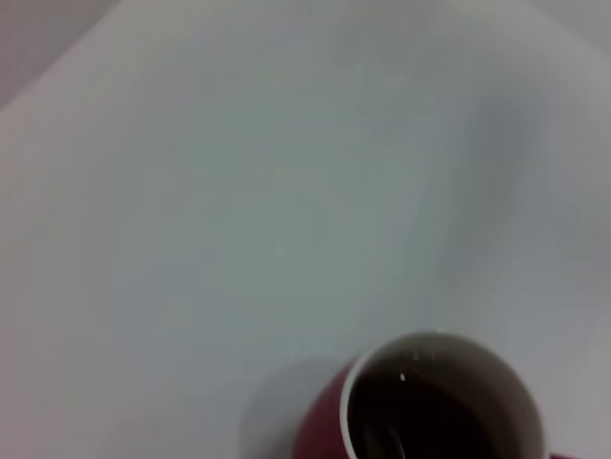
At what distance from the camera does the surface at x=332, y=358 appear (cm)?
Answer: It's roughly 38.4 centimetres from the lens.
Is the surface at x=49, y=166 or is the surface at x=476, y=17 the farther one from the camera?
Answer: The surface at x=476, y=17 is further away.
How far away does the surface at x=163, y=39 sit from the point where this was shot (cm)?
Answer: The camera is 49.0 centimetres from the surface at x=163, y=39.
What's the z-distance of the surface at x=152, y=120 from the camera (cm)?
Answer: 45.1 centimetres from the camera.
From the camera, how far is the surface at x=365, y=440 (cm)?
Answer: It's roughly 34.1 centimetres from the lens.
Give the depth of the surface at x=126, y=91 relative to the camera. Report lengths in cm.
Answer: Roughly 46.0 centimetres.
